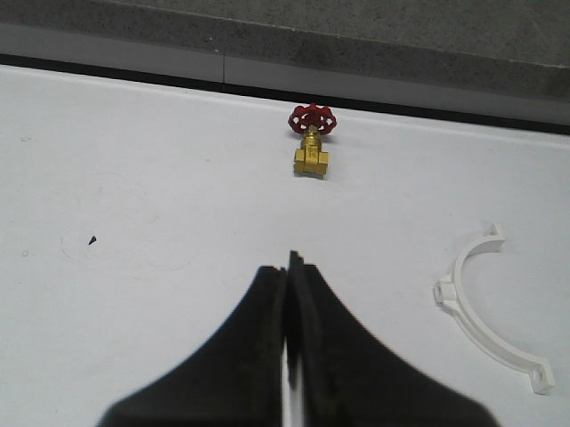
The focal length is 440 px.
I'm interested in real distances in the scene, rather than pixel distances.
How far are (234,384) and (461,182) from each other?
1.521 ft

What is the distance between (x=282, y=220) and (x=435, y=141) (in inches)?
8.87

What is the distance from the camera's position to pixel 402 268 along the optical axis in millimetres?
399

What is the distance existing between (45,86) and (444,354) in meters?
0.494

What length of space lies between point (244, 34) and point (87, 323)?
32.0 cm

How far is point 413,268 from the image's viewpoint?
1.316 feet

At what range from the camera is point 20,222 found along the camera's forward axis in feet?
1.251

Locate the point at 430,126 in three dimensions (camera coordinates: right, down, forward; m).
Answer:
(0.178, -0.083, 0.539)

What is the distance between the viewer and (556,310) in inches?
15.33

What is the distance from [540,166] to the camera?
515 millimetres

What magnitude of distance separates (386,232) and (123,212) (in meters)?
0.248

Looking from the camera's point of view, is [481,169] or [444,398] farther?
[481,169]

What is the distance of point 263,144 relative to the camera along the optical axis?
48.3 cm

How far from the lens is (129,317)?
33.9 centimetres

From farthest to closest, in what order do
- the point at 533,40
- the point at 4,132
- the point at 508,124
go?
the point at 508,124 → the point at 533,40 → the point at 4,132

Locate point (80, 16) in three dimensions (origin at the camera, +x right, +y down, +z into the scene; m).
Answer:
(-0.216, -0.187, 0.465)

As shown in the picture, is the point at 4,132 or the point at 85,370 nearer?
the point at 85,370

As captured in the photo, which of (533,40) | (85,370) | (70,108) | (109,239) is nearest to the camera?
(85,370)

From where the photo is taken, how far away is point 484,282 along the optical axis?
40.0cm

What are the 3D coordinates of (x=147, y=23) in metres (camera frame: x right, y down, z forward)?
(-0.147, -0.181, 0.466)

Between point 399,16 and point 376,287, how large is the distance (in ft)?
1.048

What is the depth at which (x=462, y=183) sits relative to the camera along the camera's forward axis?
0.481 metres

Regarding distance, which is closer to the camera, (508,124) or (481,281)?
(481,281)
